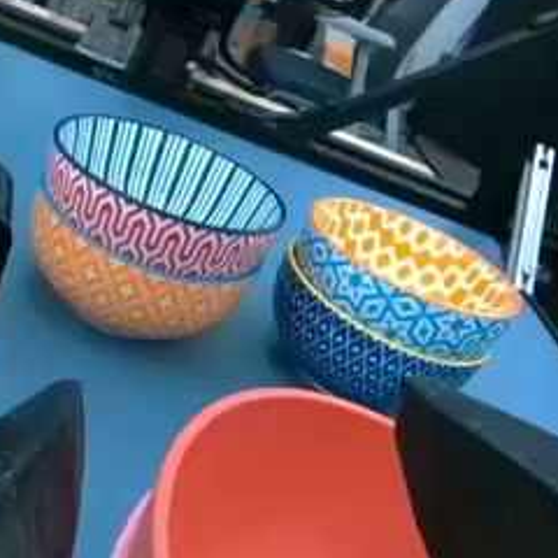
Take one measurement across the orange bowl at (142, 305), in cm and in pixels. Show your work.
Real size ≈ 9.4 cm
Edges: (34, 245), (216, 321)
Size in pixels = √((216 - 34)² + (321 - 245)²) = 197 px
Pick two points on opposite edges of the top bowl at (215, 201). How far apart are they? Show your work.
Real size ≈ 10.7 cm
Edges: (55, 155), (271, 248)
Size in pixels = √((271 - 55)² + (248 - 155)²) = 235 px
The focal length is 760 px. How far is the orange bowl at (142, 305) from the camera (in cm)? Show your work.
Distance = focal length · real size / size in pixels = 760 · 9.4 / 197 = 36.3 cm
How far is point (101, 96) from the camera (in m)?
0.669
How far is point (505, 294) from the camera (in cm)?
39.4
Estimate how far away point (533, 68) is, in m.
0.725
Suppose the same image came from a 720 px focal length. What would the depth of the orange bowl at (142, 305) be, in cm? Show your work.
Distance = focal length · real size / size in pixels = 720 · 9.4 / 197 = 34.4 cm
